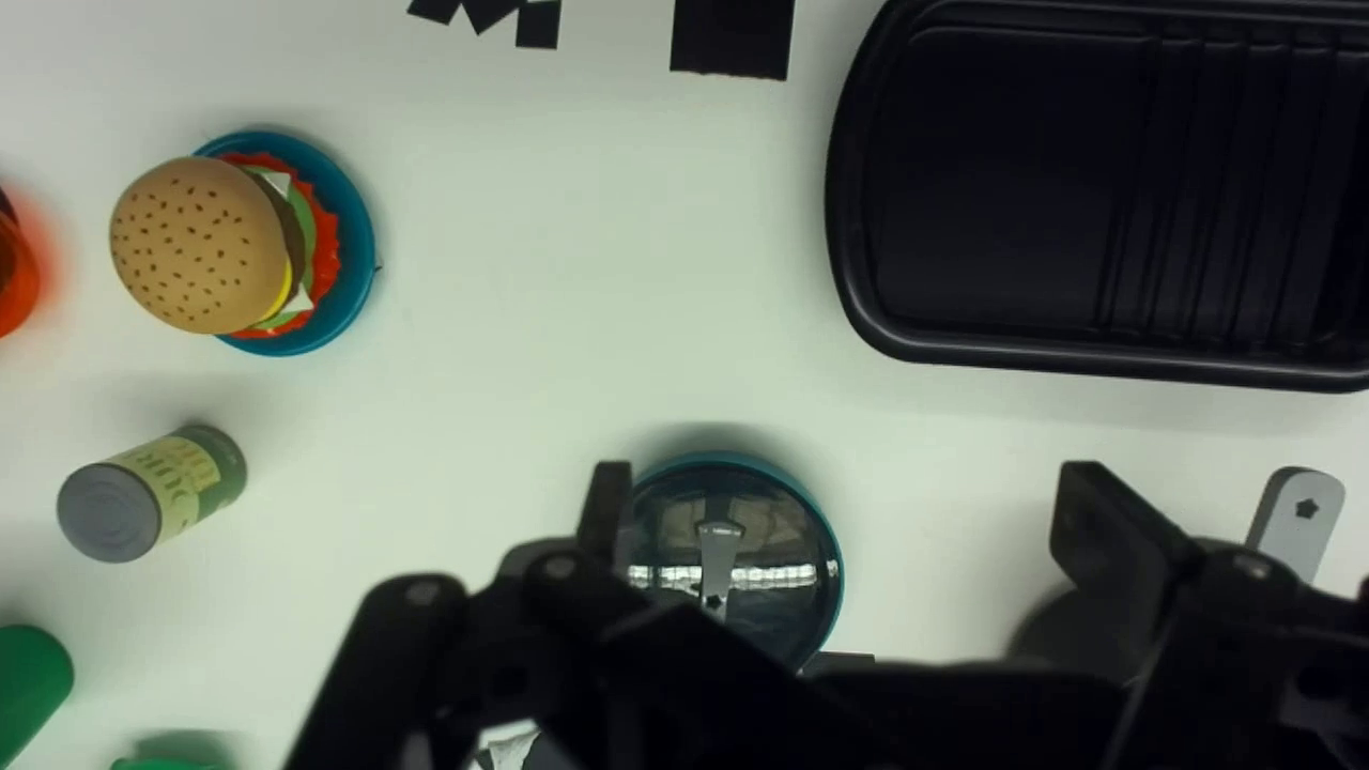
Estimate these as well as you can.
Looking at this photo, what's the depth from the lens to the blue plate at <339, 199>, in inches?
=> ~13.4 inches
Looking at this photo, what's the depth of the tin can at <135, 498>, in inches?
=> ~12.6 inches
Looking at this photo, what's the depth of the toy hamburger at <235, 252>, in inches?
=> ~11.7 inches
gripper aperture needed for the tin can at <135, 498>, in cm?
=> ~4.1 centimeters
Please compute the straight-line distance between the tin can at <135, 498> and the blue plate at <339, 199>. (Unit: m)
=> ~0.148 meters
